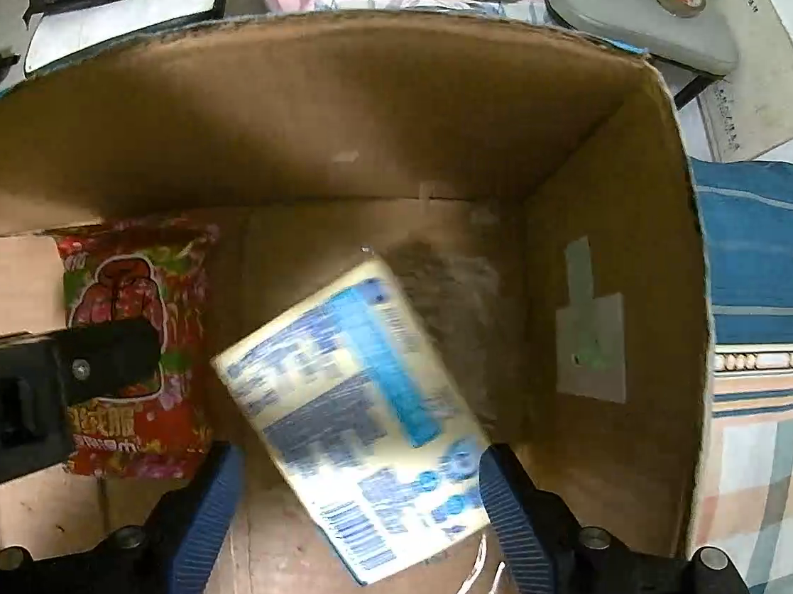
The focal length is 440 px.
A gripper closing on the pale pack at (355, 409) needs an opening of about 0.057 m.
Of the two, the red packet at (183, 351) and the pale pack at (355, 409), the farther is the red packet.
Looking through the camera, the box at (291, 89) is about 0.095 m away.
